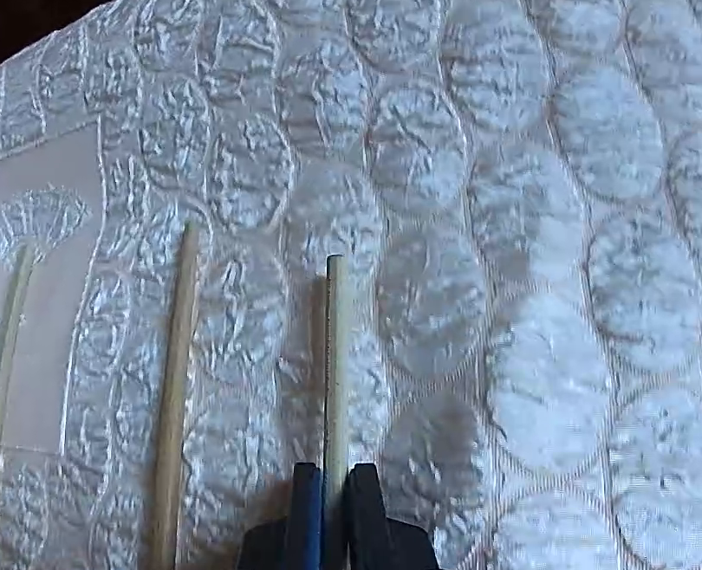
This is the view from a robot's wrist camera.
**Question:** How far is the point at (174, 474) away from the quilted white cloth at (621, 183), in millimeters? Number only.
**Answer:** 146

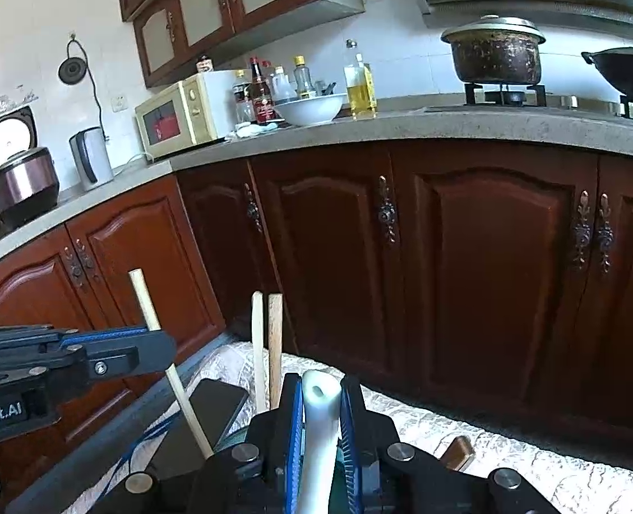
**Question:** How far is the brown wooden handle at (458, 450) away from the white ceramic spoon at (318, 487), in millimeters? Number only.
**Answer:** 56

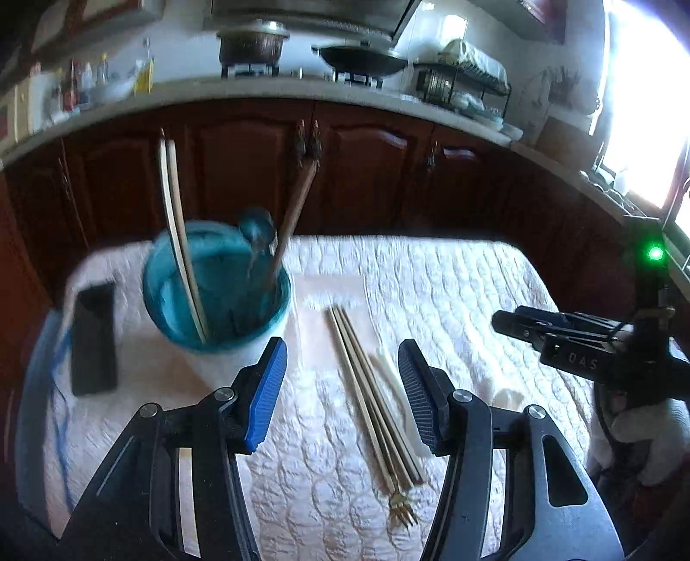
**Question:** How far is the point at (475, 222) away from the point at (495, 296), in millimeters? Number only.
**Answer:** 787

